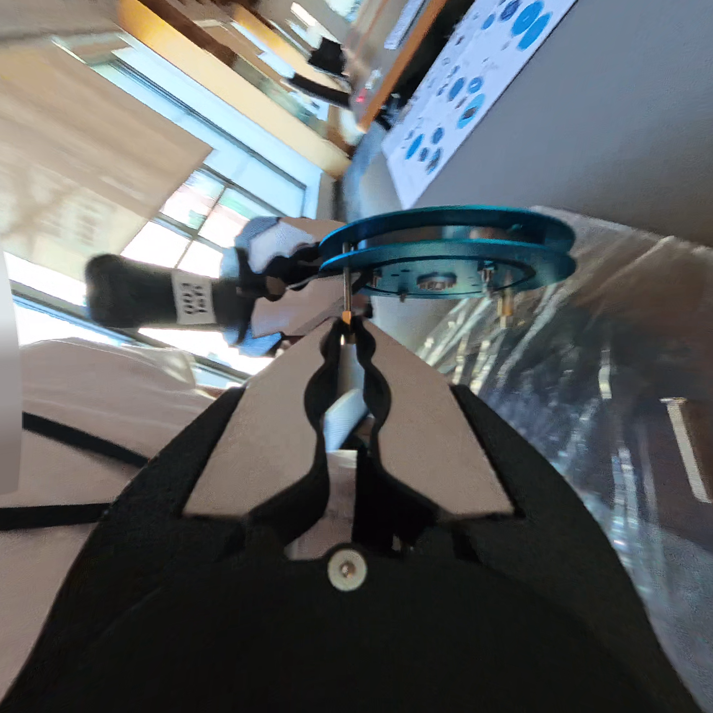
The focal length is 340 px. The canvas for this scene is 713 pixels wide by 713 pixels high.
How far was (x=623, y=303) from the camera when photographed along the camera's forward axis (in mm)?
168

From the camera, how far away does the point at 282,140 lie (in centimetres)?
431.6

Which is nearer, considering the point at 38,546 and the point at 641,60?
the point at 38,546

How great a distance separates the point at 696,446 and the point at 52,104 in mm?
3618

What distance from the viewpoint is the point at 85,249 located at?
2.158 m

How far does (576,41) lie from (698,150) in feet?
0.642

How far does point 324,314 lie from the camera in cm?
17.7

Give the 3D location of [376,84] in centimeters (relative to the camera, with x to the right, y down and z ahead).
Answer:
(5.6, -77.6, 95.8)

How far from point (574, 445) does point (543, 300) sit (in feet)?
0.292

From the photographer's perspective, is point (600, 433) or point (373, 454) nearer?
point (373, 454)

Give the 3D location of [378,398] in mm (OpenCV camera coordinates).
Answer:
(6, 12, 99)

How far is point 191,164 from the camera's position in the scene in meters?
2.922

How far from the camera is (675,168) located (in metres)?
0.173

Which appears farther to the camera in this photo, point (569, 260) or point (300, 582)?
point (569, 260)

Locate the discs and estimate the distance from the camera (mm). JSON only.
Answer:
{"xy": [449, 248], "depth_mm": 122}

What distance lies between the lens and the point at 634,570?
12.7 cm

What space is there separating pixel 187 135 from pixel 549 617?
4.022m

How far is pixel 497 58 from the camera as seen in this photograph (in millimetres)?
381

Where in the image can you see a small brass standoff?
(347, 317)
